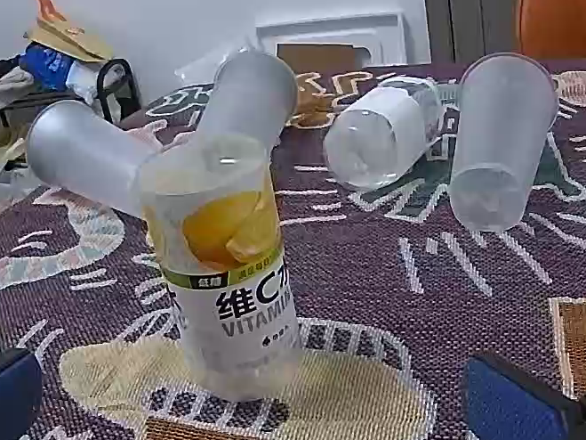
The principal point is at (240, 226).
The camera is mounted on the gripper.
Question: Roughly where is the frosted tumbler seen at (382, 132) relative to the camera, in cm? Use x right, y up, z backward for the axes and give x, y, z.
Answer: [10.3, 5.0, -49.6]

